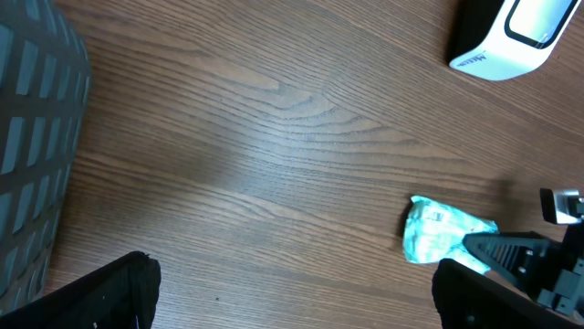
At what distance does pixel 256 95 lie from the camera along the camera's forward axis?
0.991 ft

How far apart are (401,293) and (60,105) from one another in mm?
406

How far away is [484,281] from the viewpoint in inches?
2.98

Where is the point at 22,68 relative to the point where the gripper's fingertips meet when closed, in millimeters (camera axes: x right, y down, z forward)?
(-119, -76, 35)

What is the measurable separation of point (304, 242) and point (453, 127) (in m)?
0.237

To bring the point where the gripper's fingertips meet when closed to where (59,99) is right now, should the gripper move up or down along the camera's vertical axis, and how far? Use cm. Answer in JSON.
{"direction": "up", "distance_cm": 7.5}

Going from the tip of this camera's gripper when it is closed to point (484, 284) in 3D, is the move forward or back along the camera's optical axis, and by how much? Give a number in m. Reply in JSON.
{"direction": "back", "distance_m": 0.021}

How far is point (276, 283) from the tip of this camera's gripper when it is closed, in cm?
25.9

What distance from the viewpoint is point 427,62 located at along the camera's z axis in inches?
13.90

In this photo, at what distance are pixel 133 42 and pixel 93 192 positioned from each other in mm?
142

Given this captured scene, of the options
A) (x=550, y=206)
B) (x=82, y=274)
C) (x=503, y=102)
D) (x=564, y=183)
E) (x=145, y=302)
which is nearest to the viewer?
(x=145, y=302)

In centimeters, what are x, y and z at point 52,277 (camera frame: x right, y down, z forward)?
(-22.2, 10.3, 27.0)

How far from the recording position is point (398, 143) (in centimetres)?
35.5

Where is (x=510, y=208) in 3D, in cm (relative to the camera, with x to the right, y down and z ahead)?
(31.2, 6.2, 42.1)

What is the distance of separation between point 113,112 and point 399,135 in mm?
303

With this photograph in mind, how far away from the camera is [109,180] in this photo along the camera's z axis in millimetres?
274

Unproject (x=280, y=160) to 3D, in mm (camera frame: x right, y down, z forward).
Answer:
(-13, -5, 317)

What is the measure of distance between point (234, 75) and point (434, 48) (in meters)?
0.241

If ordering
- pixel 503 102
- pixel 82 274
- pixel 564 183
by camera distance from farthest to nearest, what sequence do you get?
pixel 564 183, pixel 503 102, pixel 82 274

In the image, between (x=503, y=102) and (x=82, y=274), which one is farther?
(x=503, y=102)

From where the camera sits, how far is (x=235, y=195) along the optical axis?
308 mm

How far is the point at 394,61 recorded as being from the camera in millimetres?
341

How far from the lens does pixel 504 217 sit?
0.419 m

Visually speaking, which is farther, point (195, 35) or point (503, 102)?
point (503, 102)

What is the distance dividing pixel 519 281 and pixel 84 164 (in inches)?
18.53

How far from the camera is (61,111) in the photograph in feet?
0.622

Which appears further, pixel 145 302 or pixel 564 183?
pixel 564 183
